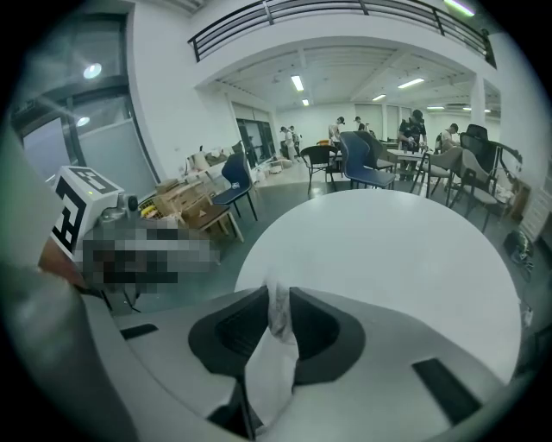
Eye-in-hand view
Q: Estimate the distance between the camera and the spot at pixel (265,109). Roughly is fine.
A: ~4.1 m
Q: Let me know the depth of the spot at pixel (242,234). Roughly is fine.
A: ~1.5 m
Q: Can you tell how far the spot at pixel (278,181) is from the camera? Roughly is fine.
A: ~2.9 m
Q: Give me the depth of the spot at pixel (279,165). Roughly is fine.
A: ~4.6 m
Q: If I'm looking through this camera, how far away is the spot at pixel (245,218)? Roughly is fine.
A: ~1.8 m
